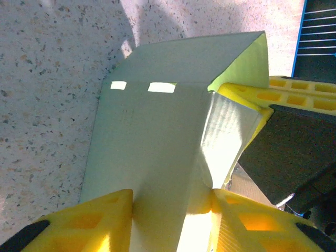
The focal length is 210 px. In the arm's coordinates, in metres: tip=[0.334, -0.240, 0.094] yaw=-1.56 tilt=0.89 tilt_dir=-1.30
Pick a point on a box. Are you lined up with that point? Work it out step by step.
Box: pixel (153, 147)
Spot straight below the gripper: (130, 179)
Offset right in the picture ≈ 0.000 m
Offset up in the picture ≈ 0.023 m
Picture right, in the arm's axes = (cos(yaw), sin(yaw)) = (cos(-1.56), sin(-1.56)) = (0.011, -1.000)
Picture up, in the arm's axes = (-sin(yaw), cos(yaw)) = (1.000, 0.011)
Move = offset right · picture right + offset up · picture up = 0.000 · (0.011, -1.000) + 0.023 · (1.000, 0.011) = (0.023, 0.000) m
New position = tip + move = (0.334, -0.240) + (0.023, 0.000) = (0.357, -0.240) m
Length of the move = √(0.023² + 0.000²) = 0.023 m
Lined up (within 0.02 m)? 0.023 ≥ 0.02, so no
